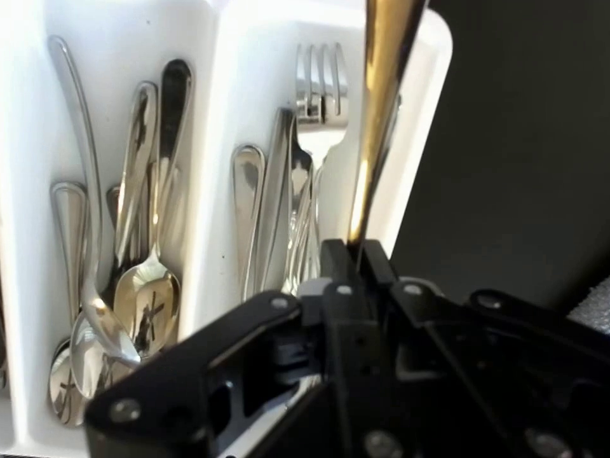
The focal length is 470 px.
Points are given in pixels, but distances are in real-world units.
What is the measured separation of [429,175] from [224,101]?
0.123m

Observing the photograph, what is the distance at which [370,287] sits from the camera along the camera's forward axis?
0.493 ft

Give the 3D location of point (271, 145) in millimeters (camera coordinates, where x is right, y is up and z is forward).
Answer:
(-18, 45, 250)

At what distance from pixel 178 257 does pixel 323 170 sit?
0.319 ft

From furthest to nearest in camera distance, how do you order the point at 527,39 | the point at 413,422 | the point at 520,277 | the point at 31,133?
1. the point at 520,277
2. the point at 527,39
3. the point at 31,133
4. the point at 413,422

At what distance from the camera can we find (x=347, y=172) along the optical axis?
25.5 cm

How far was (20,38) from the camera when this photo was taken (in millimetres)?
200

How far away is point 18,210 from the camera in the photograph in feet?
0.717

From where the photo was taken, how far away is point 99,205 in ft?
0.821

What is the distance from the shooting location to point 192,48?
22.6cm

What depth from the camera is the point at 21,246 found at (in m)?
0.226

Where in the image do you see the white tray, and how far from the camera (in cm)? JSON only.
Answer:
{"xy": [201, 191], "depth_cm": 22.7}

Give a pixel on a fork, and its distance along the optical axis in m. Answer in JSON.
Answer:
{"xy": [325, 134], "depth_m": 0.241}

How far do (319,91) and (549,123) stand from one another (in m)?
0.133

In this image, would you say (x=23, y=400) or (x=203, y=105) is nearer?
(x=203, y=105)

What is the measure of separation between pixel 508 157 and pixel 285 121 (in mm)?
130

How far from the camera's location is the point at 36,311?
25.4cm

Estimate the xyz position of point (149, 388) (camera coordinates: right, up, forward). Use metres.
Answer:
(-0.030, -0.031, 0.088)

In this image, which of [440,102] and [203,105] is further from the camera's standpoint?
[440,102]
